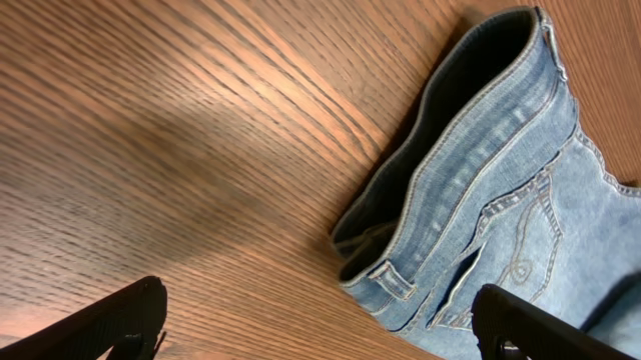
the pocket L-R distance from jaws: Right 179 mm
